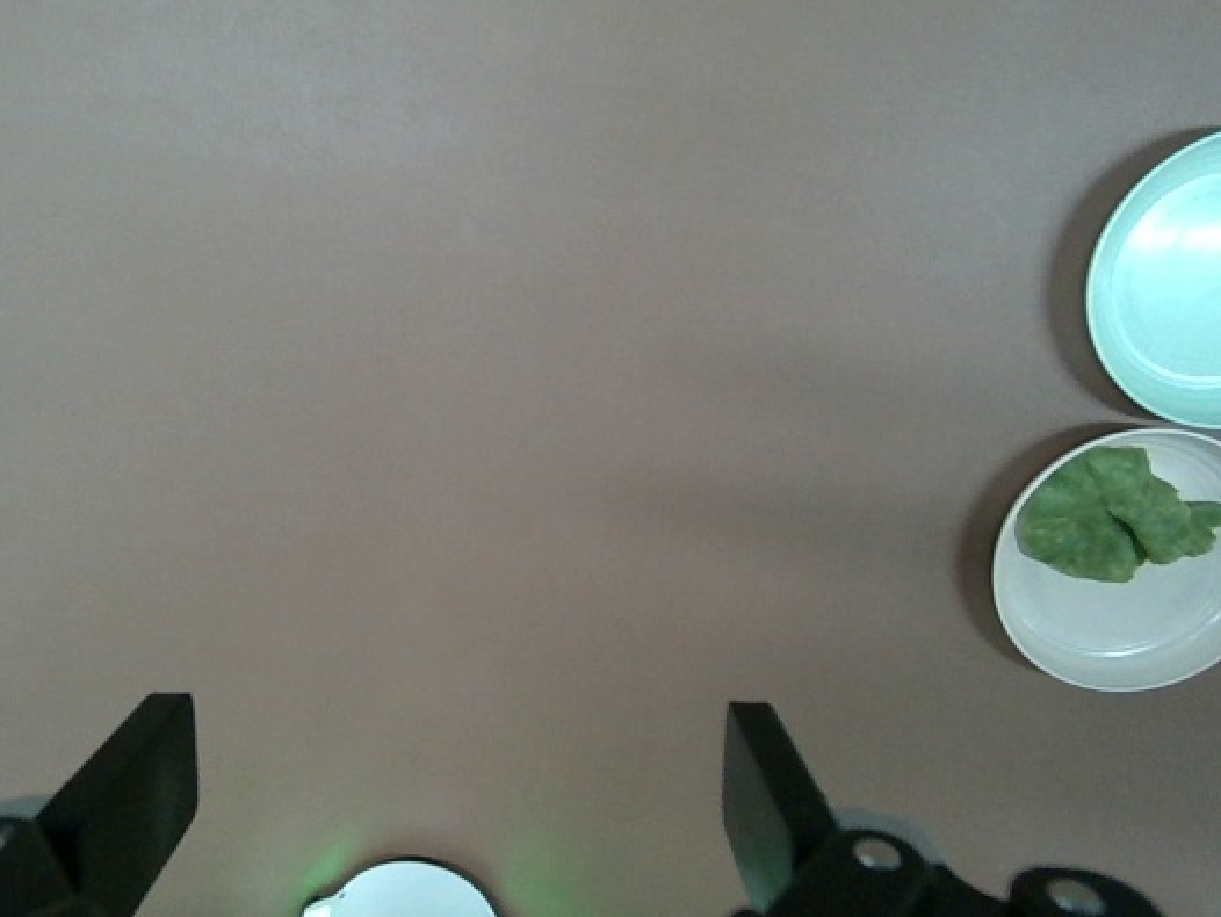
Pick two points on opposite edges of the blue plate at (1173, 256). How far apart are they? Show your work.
Actual size ≈ 17.3 cm
Edges: (1169, 156), (1169, 419)
Size in the image = 419 - 156 = 263 px
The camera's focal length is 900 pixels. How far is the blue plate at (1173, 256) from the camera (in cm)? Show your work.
Depth = focal length * actual size / size in the image = 900 * 17.3 / 263 = 59.2 cm
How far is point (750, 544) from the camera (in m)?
0.66
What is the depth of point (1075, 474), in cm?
62.2
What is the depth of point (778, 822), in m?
0.12
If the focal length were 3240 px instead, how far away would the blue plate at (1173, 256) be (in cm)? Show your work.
Depth = focal length * actual size / size in the image = 3240 * 17.3 / 263 = 213.1 cm
